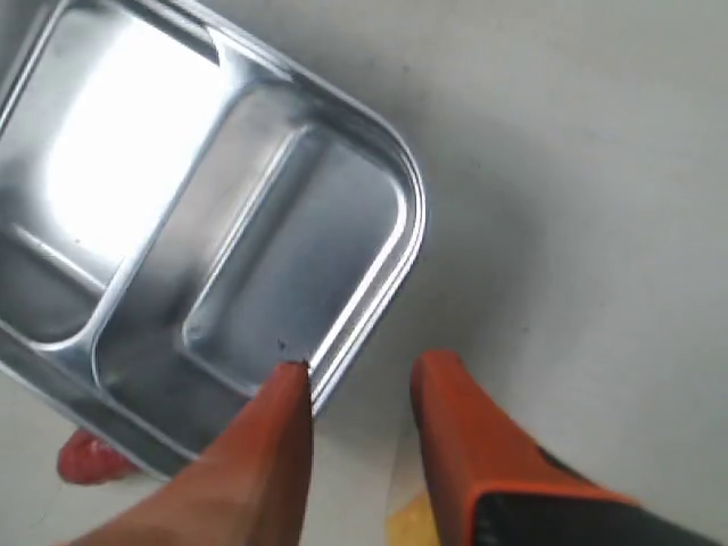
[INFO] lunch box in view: YES
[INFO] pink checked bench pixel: Not in frame
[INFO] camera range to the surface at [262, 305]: 0.25m
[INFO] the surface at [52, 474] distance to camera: 0.28m
